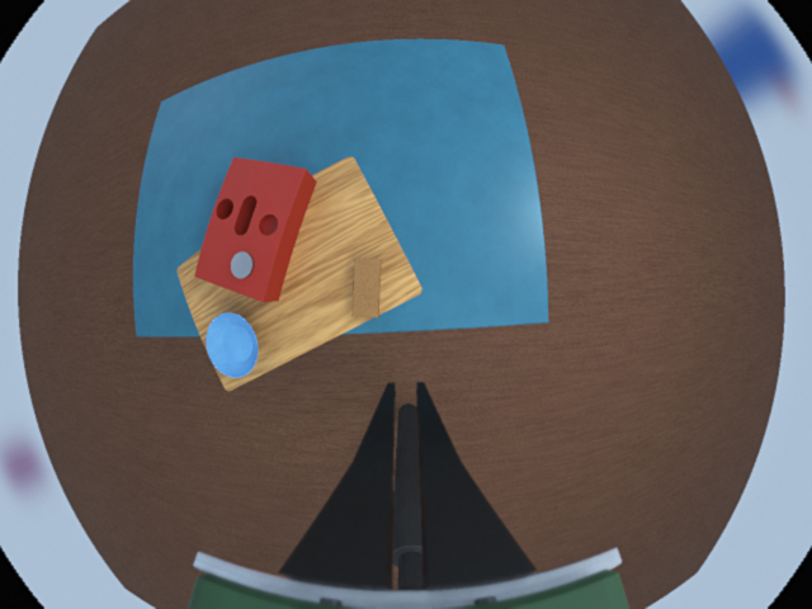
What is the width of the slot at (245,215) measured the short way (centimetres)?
2.6
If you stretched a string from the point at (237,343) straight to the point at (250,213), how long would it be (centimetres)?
21.2
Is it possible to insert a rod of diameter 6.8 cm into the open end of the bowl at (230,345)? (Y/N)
Y
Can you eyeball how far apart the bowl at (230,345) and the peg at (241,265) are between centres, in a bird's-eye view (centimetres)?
13.1
